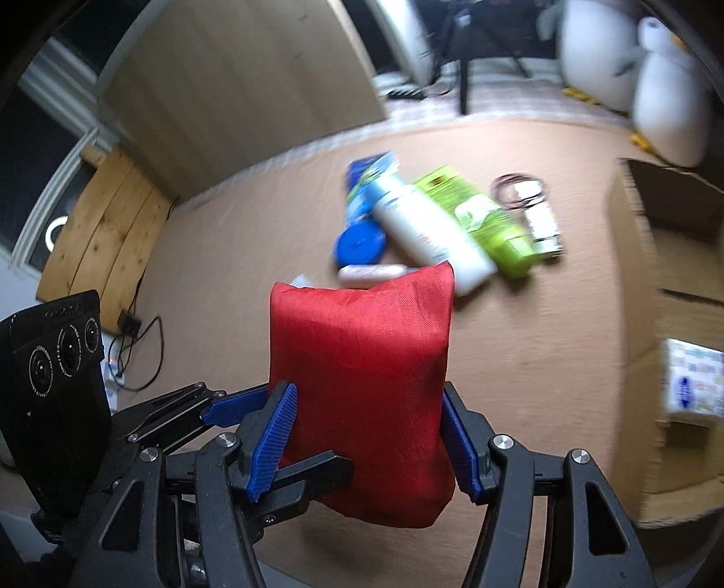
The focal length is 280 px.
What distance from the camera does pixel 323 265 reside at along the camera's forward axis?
0.284 metres

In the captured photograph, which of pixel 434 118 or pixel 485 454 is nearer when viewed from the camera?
pixel 485 454

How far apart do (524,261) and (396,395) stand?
0.487 feet

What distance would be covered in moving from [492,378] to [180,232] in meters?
0.638

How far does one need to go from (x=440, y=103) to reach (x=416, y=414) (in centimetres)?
42.7

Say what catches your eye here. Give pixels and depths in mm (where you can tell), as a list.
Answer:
- pouch [362,362]: 102 mm
- white bottle [426,230]: 216 mm
- green packet [480,216]: 214 mm
- cardboard box [643,289]
- blue packet [362,212]: 280 mm

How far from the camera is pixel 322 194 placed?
329 mm

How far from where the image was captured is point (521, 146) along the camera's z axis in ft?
0.776

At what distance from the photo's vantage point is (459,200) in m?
0.232

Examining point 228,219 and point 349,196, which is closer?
point 349,196

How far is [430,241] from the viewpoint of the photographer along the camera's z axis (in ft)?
0.694

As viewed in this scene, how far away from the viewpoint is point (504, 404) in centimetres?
17.3

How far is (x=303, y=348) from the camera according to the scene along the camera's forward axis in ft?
0.384

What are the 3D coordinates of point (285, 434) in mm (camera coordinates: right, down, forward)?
(-30, 47, 99)

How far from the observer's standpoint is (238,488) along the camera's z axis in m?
0.061

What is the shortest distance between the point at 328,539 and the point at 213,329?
28.1 cm

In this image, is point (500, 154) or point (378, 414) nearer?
point (378, 414)

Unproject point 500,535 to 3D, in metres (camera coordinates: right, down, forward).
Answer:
(0.030, 0.048, 0.041)
